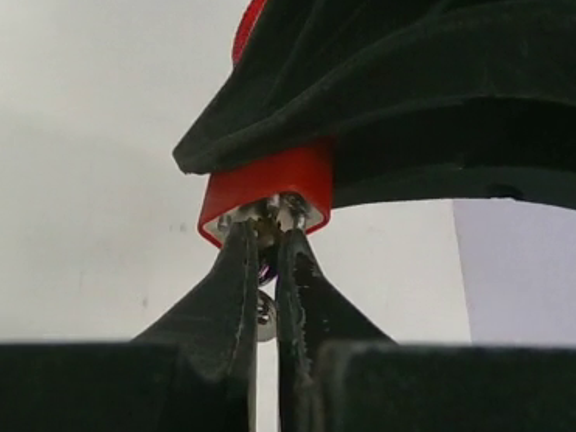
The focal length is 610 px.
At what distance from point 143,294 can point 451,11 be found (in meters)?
0.32

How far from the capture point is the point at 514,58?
96mm

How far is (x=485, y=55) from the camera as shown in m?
0.10

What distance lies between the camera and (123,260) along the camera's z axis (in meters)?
0.38

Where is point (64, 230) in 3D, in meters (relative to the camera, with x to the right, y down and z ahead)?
(-0.130, 0.008, 0.350)

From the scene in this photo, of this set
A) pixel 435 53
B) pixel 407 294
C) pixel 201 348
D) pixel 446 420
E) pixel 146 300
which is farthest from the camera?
pixel 407 294

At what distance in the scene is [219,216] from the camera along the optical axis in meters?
0.15

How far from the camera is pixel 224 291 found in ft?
0.33

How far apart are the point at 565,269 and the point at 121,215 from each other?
0.50 m

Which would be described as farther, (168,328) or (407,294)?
(407,294)

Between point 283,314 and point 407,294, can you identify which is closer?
point 283,314

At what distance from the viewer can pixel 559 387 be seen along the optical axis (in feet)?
0.11

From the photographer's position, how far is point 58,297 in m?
0.34

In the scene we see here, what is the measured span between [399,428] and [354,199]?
0.13 meters

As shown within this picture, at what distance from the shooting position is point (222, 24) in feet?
1.64

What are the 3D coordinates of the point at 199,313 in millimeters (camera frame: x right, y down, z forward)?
(-13, 14, 92)

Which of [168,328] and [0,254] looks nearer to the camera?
[168,328]

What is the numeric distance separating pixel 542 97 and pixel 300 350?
0.06 m

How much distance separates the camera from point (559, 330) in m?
0.66

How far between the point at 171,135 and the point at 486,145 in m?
0.32

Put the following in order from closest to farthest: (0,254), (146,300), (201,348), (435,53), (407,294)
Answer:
(201,348) < (435,53) < (0,254) < (146,300) < (407,294)

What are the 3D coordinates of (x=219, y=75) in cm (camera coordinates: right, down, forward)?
(-5.5, -11.3, 48.2)

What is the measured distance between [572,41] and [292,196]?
0.07 m
